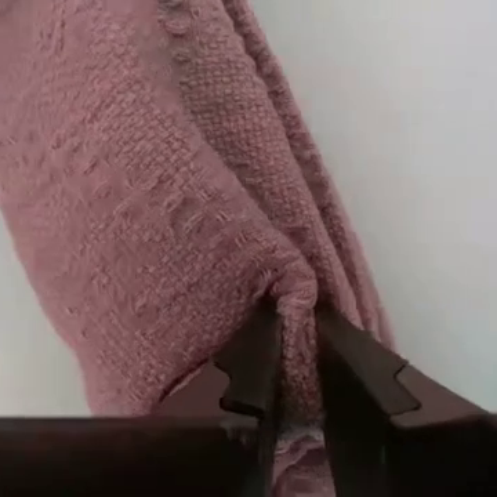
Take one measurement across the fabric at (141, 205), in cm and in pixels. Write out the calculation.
Physical span ≈ 8.2 cm
Endpoints: (20, 259), (308, 133)
Span in the image = sqrt((308 - 20)^2 + (259 - 133)^2) = 314 px
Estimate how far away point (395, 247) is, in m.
0.121
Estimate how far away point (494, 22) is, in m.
0.119
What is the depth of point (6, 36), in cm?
11.1
